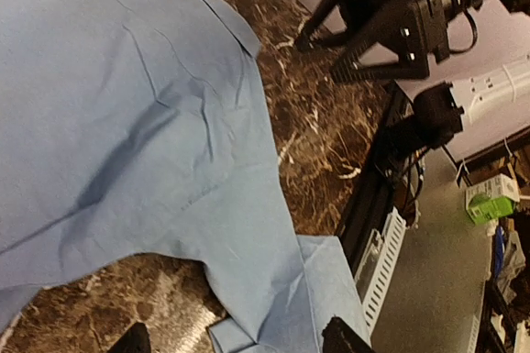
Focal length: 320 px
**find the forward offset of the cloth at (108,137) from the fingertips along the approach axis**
About 199 mm.

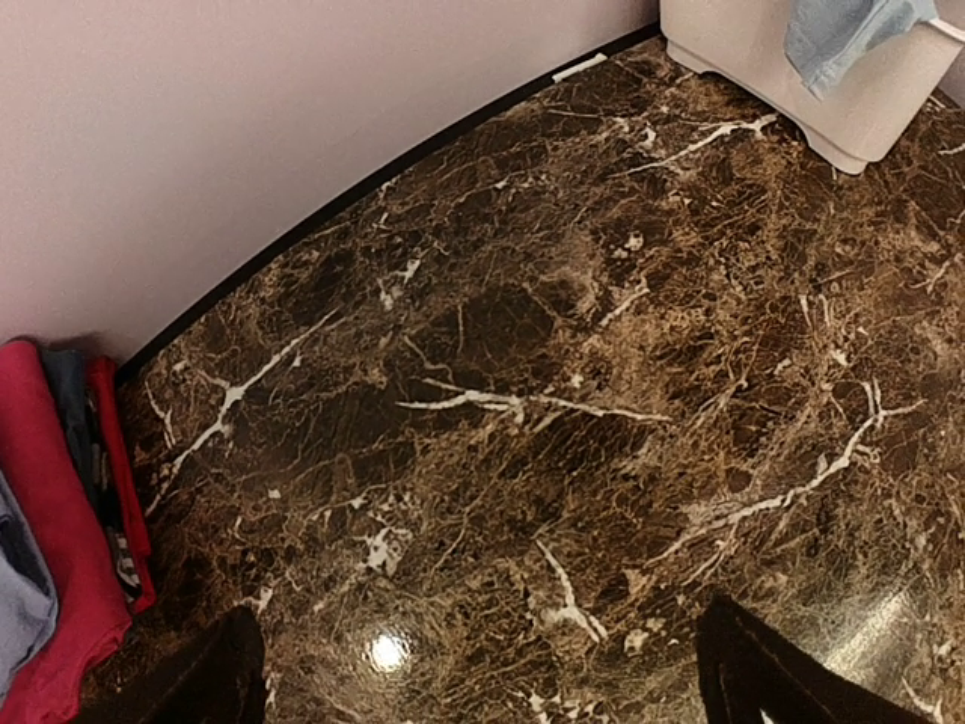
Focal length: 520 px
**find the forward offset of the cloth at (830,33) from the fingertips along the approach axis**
About 217 mm.

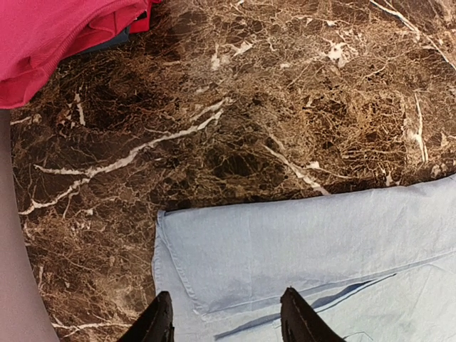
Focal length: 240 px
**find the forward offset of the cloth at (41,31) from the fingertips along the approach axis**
About 80 mm.

